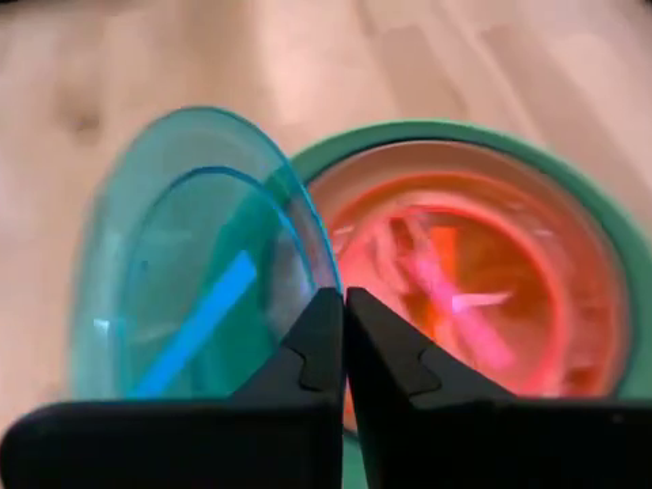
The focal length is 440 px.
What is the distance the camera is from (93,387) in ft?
0.854

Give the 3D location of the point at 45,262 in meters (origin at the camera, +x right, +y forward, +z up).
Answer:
(-0.200, 0.301, -0.013)

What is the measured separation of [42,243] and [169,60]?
195mm

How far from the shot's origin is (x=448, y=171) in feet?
0.898

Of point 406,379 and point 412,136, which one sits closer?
point 406,379

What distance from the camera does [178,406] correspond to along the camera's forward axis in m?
0.035

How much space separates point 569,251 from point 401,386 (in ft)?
0.719

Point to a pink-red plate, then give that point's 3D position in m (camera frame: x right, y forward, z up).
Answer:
(476,265), at (0.084, 0.255, -0.012)

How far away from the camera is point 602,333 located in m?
0.224

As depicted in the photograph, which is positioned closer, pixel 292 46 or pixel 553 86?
pixel 553 86

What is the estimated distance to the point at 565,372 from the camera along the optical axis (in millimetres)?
218

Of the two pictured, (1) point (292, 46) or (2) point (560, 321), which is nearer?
(2) point (560, 321)

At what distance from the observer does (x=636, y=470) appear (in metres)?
0.037

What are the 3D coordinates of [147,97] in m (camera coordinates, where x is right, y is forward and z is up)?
(-0.153, 0.368, 0.127)

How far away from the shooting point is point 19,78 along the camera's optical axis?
15.27 inches

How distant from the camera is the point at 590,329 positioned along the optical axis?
22.6 centimetres

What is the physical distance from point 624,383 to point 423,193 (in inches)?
5.43

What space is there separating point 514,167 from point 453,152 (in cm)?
3.7
